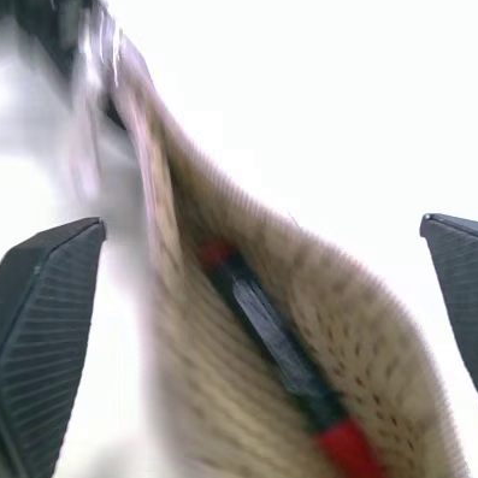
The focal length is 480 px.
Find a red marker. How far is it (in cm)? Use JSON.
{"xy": [338, 435], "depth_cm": 16.4}
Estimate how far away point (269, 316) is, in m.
0.178
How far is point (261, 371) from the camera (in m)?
0.169
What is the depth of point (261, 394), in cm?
16.4
